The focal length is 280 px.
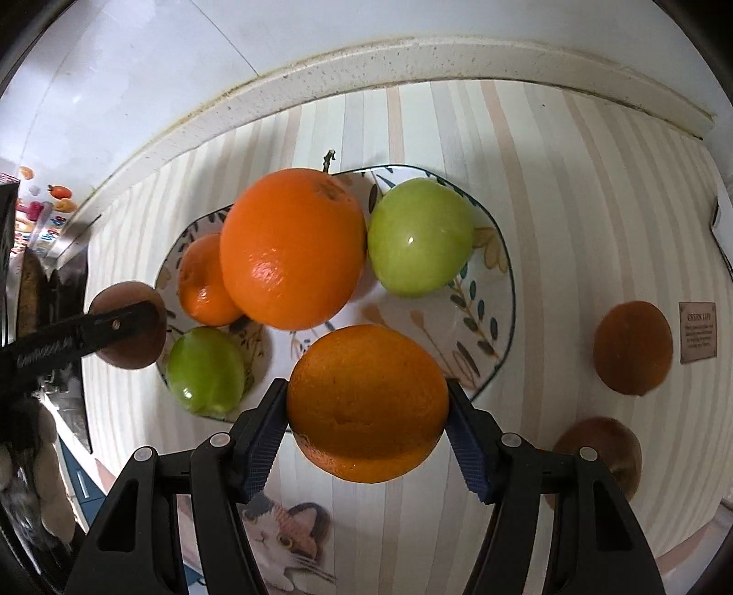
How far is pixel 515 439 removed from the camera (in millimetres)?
69

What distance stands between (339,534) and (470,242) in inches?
8.51

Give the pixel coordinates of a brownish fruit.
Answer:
[612,440]

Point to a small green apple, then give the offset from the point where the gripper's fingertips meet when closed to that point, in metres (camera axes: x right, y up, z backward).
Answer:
[206,369], offset (-0.095, 0.002, -0.019)

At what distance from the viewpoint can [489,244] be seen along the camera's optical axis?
0.452 feet

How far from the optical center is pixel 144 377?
23.9 cm

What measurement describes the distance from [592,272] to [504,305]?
0.271 ft

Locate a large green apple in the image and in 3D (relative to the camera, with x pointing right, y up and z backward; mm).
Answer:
(419, 236), at (24, 32, -116)

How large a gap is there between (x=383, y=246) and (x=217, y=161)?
23.7 cm

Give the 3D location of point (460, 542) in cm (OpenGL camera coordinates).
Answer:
(6.8, -16.3, -14.2)

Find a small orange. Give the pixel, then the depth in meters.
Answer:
(204, 282), 0.151 meters

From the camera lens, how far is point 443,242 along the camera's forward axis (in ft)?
0.380

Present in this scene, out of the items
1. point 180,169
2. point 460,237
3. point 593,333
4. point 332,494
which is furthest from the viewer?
point 180,169

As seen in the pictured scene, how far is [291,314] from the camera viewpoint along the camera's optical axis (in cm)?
12.6

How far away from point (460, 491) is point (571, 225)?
0.190m

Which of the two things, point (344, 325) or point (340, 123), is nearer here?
point (344, 325)

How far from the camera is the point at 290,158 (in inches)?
8.31

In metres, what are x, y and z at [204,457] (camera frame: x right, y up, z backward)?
(-0.044, -0.040, -0.061)

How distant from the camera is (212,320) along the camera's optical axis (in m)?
0.164

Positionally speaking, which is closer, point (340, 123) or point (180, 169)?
point (340, 123)

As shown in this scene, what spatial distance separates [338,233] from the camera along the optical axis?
12.0 centimetres
